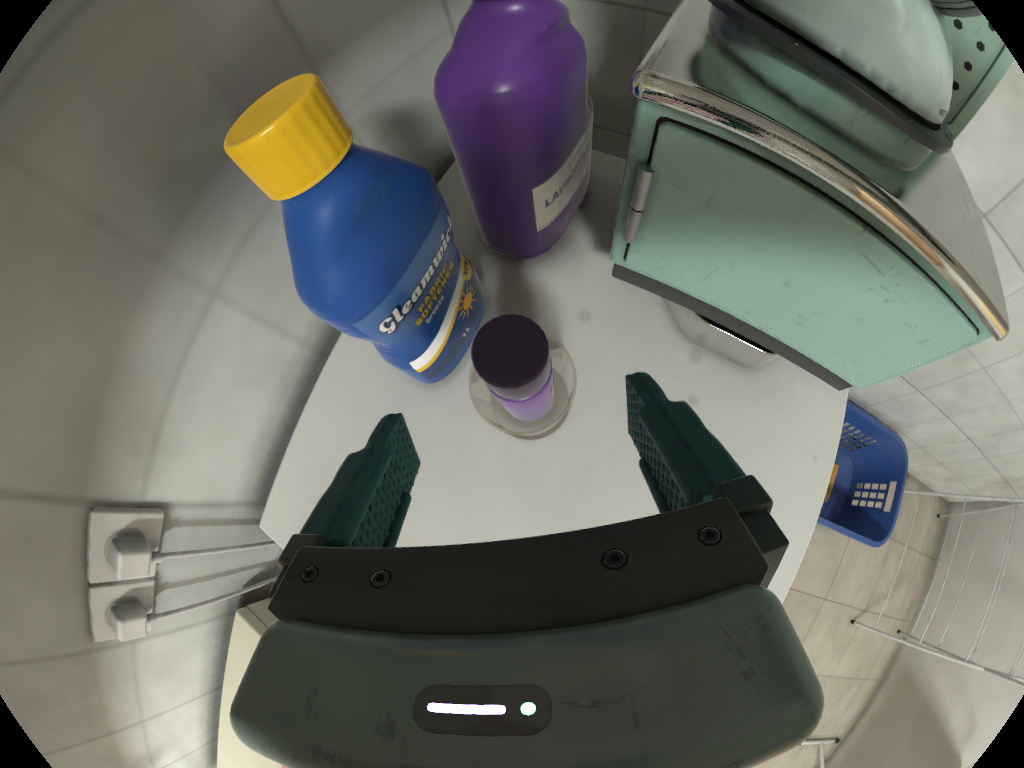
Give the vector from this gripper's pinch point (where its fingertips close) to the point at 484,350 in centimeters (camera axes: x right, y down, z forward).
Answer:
(-1.6, -3.4, 3.8)

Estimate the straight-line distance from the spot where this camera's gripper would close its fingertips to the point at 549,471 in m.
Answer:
0.167

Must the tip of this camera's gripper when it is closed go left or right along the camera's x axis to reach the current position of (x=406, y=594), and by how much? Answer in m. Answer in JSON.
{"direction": "left", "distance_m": 0.021}

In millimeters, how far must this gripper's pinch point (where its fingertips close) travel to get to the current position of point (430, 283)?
122

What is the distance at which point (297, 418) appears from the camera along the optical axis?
0.379 m

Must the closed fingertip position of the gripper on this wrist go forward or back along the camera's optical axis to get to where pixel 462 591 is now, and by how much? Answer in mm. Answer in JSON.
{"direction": "back", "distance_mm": 98}

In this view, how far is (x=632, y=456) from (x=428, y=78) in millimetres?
465

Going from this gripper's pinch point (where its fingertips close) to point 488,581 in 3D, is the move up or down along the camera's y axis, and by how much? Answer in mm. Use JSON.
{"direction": "down", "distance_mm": 17}

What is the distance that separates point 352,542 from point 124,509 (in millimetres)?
300

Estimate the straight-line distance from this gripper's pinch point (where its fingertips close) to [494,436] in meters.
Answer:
0.170

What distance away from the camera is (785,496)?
26.8 cm

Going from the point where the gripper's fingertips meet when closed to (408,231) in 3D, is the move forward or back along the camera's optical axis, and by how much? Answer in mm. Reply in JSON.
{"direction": "forward", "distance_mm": 26}

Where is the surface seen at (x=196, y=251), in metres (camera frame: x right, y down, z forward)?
(-0.239, -0.100, 0.186)

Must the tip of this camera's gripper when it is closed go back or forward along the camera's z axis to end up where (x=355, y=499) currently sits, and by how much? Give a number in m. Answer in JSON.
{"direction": "back", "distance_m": 0.053}

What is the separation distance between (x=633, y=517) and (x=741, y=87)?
0.311 meters

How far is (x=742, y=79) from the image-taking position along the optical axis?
0.098m

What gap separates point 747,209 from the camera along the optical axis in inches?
5.50

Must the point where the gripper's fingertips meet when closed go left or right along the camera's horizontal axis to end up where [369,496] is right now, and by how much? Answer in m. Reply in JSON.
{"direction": "left", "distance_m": 0.047}

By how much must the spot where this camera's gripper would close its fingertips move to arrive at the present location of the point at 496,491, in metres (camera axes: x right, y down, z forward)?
(-0.016, 0.078, 0.155)

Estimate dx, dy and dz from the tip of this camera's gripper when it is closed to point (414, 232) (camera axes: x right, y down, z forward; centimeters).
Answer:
(-5.6, -10.0, 3.0)
